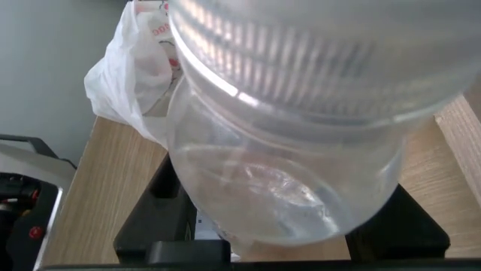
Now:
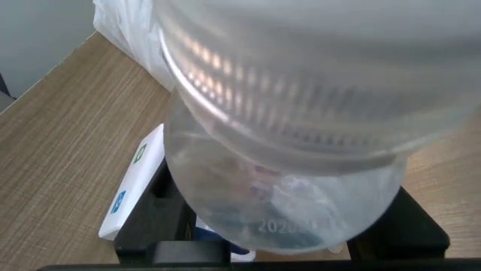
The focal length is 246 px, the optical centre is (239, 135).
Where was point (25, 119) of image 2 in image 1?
[78, 203]
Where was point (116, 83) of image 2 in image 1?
[125, 151]
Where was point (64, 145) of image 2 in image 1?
[107, 211]
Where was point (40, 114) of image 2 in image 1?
[85, 196]
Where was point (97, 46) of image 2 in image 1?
[103, 127]
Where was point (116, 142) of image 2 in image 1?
[140, 195]
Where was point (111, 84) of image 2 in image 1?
[122, 153]
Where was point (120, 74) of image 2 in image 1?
[126, 142]
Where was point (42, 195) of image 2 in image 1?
[107, 249]
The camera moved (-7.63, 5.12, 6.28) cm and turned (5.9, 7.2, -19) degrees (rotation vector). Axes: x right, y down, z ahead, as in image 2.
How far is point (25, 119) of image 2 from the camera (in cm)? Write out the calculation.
In image 1: (78, 203)
Lens distortion: small
Without the rotation = (78, 203) rotated by (-5.9, -7.2, 19) degrees = (5, 169)
Disparity in y = 169 - 119 = 50 px
Pixels from centre = 169 - 135 = 34 px
Depth = (focal length · move down - pixels from centre · move ahead) / disparity = (246 · 5.12 - 34 · 6.28) / 50 = (1259.52 - 213.52) / 50 = 1046 / 50 = 20.9 cm
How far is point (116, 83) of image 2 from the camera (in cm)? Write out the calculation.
In image 1: (125, 151)
Lens distortion: small
Without the rotation = (125, 151) rotated by (-5.9, -7.2, 19) degrees = (82, 132)
Disparity in y = 132 - 83 = 49 px
Pixels from centre = 132 - 135 = -3 px
Depth = (focal length · move down - pixels from centre · move ahead) / disparity = (246 · 5.12 - (-3) · 6.28) / 49 = (1259.52 - (-18.84)) / 49 = 1278.36 / 49 = 26.1 cm
